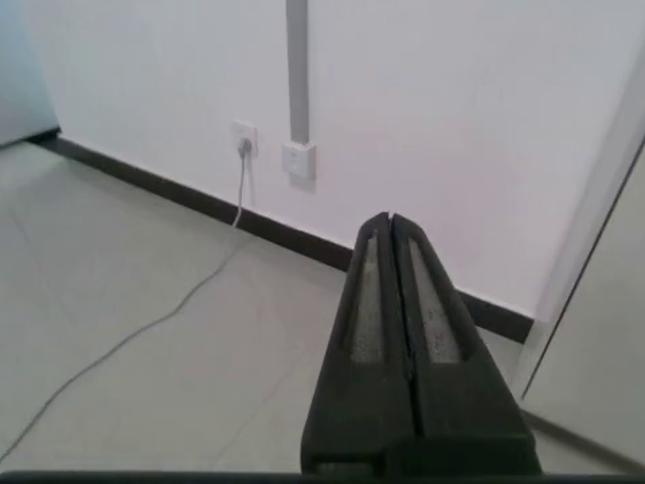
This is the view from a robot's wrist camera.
Is the spot at x=523, y=26 or the spot at x=223, y=205 the nearer one?
(1) the spot at x=523, y=26
(2) the spot at x=223, y=205

1

distance camera the socket at x=245, y=139
(1) 1049 millimetres
(2) 400 millimetres
(3) 648 millimetres

1

I want to know how far the spot at x=523, y=26 is from the socket at x=245, y=139.
(1) 639 millimetres
(2) 2611 millimetres
(3) 1292 millimetres

1

From this vantage point, how far off is the spot at x=117, y=191?
(1) 293 millimetres
(2) 2929 millimetres
(3) 631 millimetres
(4) 1359 millimetres

4

What's the depth to the spot at x=250, y=153?
(1) 1077 millimetres
(2) 501 millimetres
(3) 233 millimetres

1

Give the depth of the spot at x=284, y=300 relative to the camera.
(1) 1013 millimetres
(2) 2002 millimetres

1

Distance of the spot at x=214, y=89 from the lens?
(1) 1039 millimetres
(2) 1815 millimetres

1

